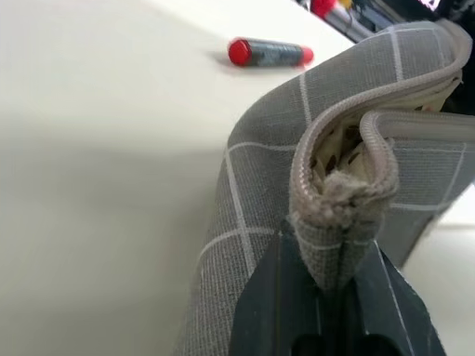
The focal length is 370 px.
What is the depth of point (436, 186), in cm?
13.1
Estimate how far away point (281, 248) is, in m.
0.073
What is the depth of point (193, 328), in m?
0.085
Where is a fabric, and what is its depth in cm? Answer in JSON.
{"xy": [348, 87], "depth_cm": 11.9}
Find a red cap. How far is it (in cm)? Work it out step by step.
Pixel: (238, 50)
Endpoints: (239, 39), (239, 65)
Size in the image = 65 - 39 = 26 px
True size: about 1.9 cm
Distance = focal length * true size / size in the image = 370 * 1.9 / 26 = 27.0 cm
